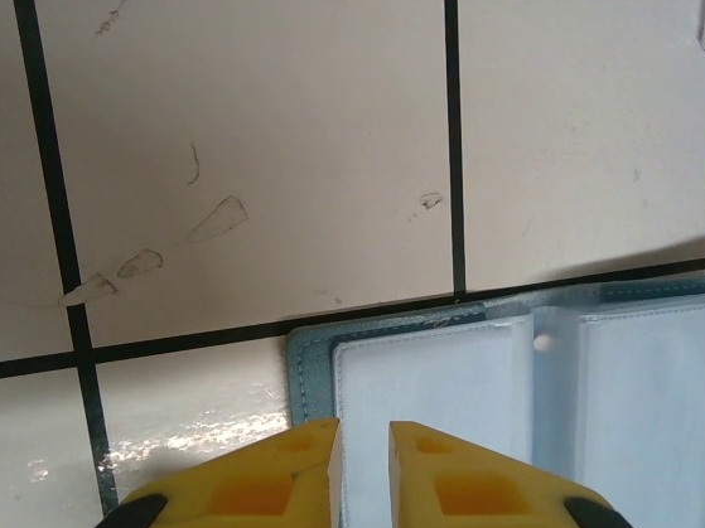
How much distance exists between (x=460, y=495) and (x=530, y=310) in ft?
0.299

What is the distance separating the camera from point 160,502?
0.064m

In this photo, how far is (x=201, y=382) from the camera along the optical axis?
5.03 inches

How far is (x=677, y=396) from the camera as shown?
15.9cm

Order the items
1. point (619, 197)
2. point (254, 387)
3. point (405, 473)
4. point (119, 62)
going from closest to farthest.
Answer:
point (405, 473)
point (119, 62)
point (254, 387)
point (619, 197)

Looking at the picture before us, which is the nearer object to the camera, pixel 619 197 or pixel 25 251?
pixel 25 251

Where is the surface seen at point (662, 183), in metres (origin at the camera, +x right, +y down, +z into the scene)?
(0.101, -0.026, 0.161)

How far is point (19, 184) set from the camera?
0.359ft

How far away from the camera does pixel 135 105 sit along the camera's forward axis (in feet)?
0.372

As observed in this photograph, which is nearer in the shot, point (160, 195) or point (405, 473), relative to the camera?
point (405, 473)

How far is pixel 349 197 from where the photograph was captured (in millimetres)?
131

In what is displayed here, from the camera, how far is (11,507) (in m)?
0.119

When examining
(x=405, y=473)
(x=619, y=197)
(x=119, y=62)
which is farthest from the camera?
(x=619, y=197)

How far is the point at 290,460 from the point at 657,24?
16.4 centimetres

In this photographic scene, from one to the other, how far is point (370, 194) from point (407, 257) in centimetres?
2.1

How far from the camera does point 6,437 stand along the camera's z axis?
117mm

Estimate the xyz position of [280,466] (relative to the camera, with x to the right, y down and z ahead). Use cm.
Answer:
(-1.0, 3.0, 7.3)

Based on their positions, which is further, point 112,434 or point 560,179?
point 560,179

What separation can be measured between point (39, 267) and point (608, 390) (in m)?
0.161

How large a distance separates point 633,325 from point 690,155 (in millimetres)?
62

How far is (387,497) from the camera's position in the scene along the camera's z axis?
0.486 ft

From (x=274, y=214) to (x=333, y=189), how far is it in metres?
0.017

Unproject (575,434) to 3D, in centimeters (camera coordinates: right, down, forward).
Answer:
(7.0, 5.3, 15.4)
